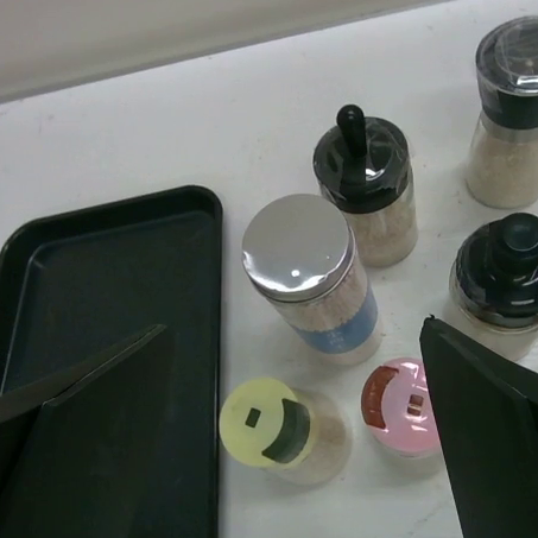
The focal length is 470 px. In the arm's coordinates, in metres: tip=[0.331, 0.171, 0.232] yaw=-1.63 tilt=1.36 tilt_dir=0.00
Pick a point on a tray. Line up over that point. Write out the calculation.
Tray: at (86, 277)
Going straight down, the gripper lands at: (356, 401)
Offset right in the picture ≈ -0.276 m
Offset up in the picture ≈ 0.156 m
Picture right, in the arm's axes = (cos(yaw), sin(yaw)) = (cos(-1.63), sin(-1.63)) = (-0.059, -0.998)
Picture up, in the arm's axes = (-sin(yaw), cos(yaw)) = (0.998, -0.059)
Move = offset right × picture right + offset up × picture up = -0.276 × (-0.059, -0.998) + 0.156 × (0.998, -0.059) = (0.172, 0.266) m
Target = tip + move = (0.331, 0.171) + (0.172, 0.266) = (0.503, 0.437) m
Length of the move = √(0.172² + 0.266²) = 0.317 m
Lined up to begin with (within 0.02 m)? 0.317 ≥ 0.02, so no
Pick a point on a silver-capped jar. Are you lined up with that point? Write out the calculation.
Silver-capped jar: at (302, 265)
Going straight down, the gripper lands at: (356, 401)
Offset right in the picture ≈ -0.014 m
Offset up in the picture ≈ 0.055 m
Picture right, in the arm's axes = (cos(yaw), sin(yaw)) = (cos(-1.63), sin(-1.63)) = (-0.059, -0.998)
Picture up, in the arm's axes = (-sin(yaw), cos(yaw)) = (0.998, -0.059)
Move = offset right × picture right + offset up × picture up = -0.014 × (-0.059, -0.998) + 0.055 × (0.998, -0.059) = (0.056, 0.011) m
Target = tip + move = (0.331, 0.171) + (0.056, 0.011) = (0.387, 0.182) m
Length of the move = √(0.056² + 0.011²) = 0.057 m
Lined up (within 0.02 m)? 0.057 ≥ 0.02, so no
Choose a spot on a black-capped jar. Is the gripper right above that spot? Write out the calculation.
Black-capped jar: at (362, 168)
Going straight down, the gripper lands at: (356, 401)
Offset right in the picture ≈ 0.014 m
Offset up in the picture ≈ 0.140 m
Picture right, in the arm's axes = (cos(yaw), sin(yaw)) = (cos(-1.63), sin(-1.63)) = (-0.059, -0.998)
Picture up, in the arm's axes = (-sin(yaw), cos(yaw)) = (0.998, -0.059)
Move = offset right × picture right + offset up × picture up = 0.014 × (-0.059, -0.998) + 0.140 × (0.998, -0.059) = (0.139, -0.022) m
Target = tip + move = (0.331, 0.171) + (0.139, -0.022) = (0.470, 0.149) m
Length of the move = √(0.139² + (-0.022)²) = 0.141 m
Lined up (within 0.02 m)? 0.141 ≥ 0.02, so no
